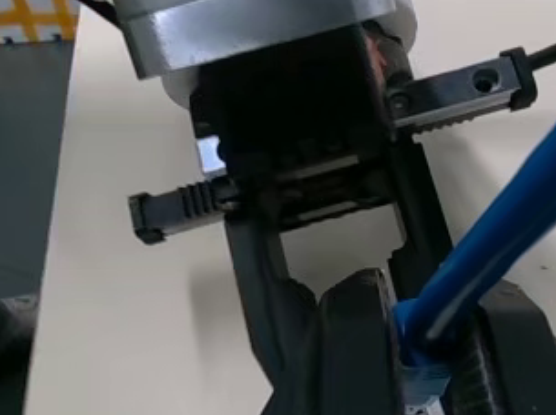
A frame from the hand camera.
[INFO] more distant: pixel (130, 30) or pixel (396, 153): pixel (396, 153)
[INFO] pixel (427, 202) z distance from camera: 154 millimeters
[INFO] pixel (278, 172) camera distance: 148 millimeters
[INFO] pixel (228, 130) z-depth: 149 millimeters
